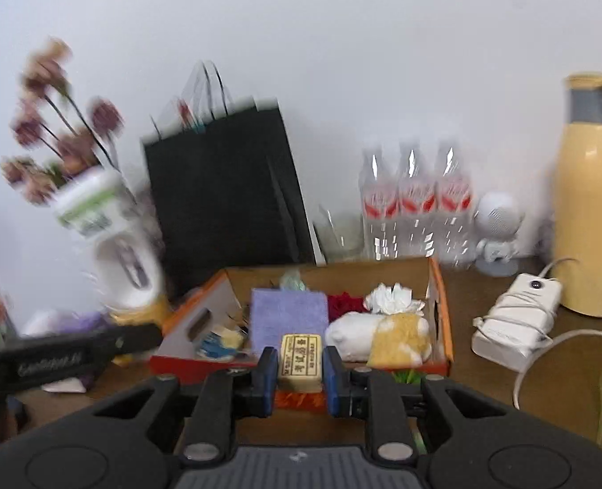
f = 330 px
Prompt: Roughly how far is the white power adapter seen at (517, 321) from the spot at (340, 1) in the actual scene? A rough figure will do.
Response: 54 cm

Prompt: I want to know how far the spot at (204, 431) is from the camera. A rough figure will do.
Response: 6 cm

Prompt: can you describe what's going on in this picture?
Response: a black gripper is holding a small yellowish block with dark characters on it, in front of an open box of soft-looking items on a brown table. behind the box there are a black paper bag, three clear bottles, and a small white figurine against a pale wall. dried-looking flowers stand on the left, and a white adapter with a cord sits on the right near a tall yellow container.

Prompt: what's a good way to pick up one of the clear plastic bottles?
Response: grip it gently around the middle and keep it upright so the thin plastic doesn't crumple or tip.

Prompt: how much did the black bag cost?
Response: can't tell from the photo

